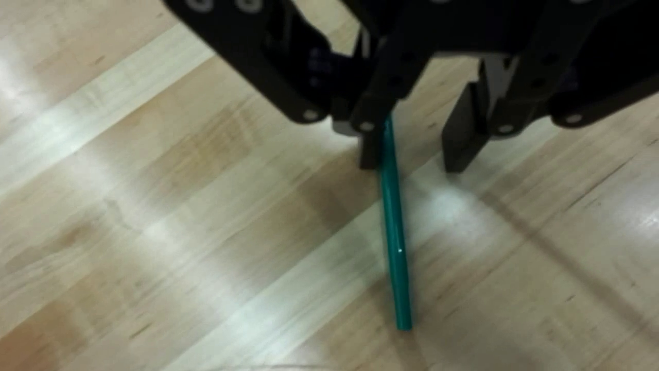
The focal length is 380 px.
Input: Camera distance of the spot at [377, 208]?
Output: roughly 159 mm
